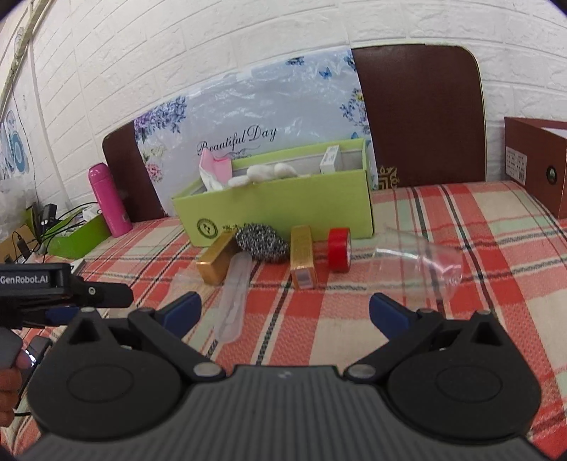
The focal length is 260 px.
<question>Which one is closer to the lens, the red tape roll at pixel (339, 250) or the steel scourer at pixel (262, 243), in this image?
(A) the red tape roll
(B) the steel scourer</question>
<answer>(A)</answer>
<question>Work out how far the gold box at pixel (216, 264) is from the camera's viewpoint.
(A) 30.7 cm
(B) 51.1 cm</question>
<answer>(A)</answer>
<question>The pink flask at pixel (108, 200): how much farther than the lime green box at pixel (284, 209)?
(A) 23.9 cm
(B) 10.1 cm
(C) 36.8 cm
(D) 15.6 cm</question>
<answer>(A)</answer>
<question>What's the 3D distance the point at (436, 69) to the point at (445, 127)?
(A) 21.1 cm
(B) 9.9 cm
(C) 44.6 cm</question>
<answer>(B)</answer>
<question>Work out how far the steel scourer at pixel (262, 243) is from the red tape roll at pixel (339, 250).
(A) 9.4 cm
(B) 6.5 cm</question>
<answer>(A)</answer>
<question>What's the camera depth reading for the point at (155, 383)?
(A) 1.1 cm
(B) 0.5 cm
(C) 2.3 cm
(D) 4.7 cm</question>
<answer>(D)</answer>
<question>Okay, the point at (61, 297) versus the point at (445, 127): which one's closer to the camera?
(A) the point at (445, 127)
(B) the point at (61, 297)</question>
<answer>(B)</answer>
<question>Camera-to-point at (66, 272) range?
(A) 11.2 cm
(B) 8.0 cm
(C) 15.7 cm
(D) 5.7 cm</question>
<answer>(A)</answer>
